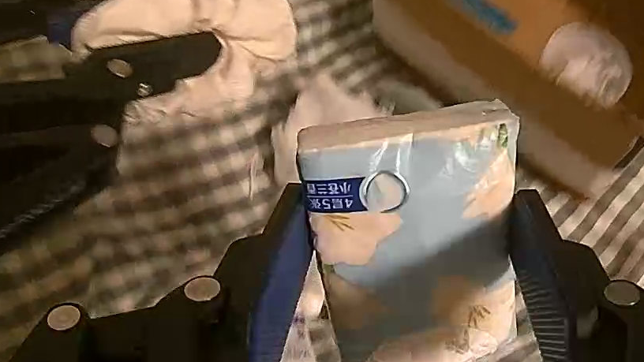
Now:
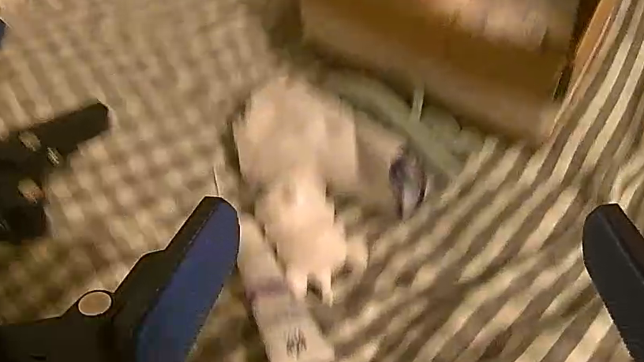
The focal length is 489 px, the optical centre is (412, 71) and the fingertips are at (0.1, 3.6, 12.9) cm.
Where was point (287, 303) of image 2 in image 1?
[295, 339]
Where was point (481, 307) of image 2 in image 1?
out of view
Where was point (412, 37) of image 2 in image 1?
[480, 57]
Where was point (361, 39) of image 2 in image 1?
[427, 46]
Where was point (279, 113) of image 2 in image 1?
[326, 117]
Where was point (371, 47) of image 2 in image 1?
[436, 57]
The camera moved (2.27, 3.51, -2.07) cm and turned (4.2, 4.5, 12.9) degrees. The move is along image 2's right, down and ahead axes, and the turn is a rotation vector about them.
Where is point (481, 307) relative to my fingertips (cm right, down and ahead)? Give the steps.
Match in image 1: out of view, so can't triangulate
Depth ≈ 25.4 cm
Right of the camera ≈ 4.0 cm
Down from the camera ≈ 13.5 cm
From the fingertips = (right, down, depth) - fingertips = (4.0, 13.5, 25.4) - (0.1, 3.6, 12.9) = (3.9, 9.9, 12.5) cm
Is that point where the fingertips would close? no
